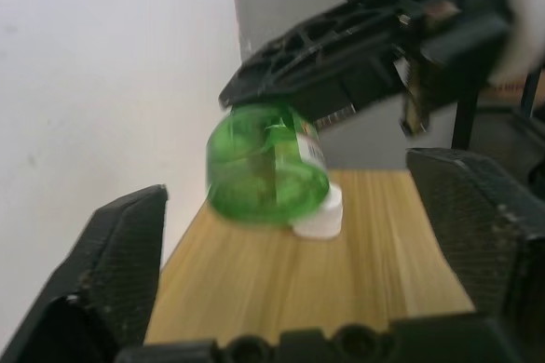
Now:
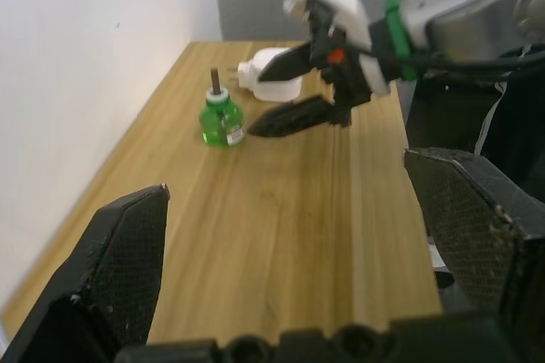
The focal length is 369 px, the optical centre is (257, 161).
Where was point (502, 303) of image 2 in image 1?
on the gripper
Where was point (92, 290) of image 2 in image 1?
on the gripper
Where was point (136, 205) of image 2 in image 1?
on the gripper
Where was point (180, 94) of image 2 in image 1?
[199, 236]
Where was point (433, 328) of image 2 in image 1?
on the gripper
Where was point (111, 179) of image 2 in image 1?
hidden
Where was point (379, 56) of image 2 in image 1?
moved
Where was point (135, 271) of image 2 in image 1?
on the gripper
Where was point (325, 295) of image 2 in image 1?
out of view
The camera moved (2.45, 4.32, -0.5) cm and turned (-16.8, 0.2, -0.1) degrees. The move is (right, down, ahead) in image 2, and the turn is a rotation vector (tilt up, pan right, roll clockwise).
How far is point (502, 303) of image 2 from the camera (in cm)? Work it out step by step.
Same point in image 1: it moves with the camera, so can't triangulate
Depth ≈ 6.5 cm
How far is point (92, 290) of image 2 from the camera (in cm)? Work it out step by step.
Same point in image 1: it moves with the camera, so can't triangulate
Depth ≈ 6.3 cm
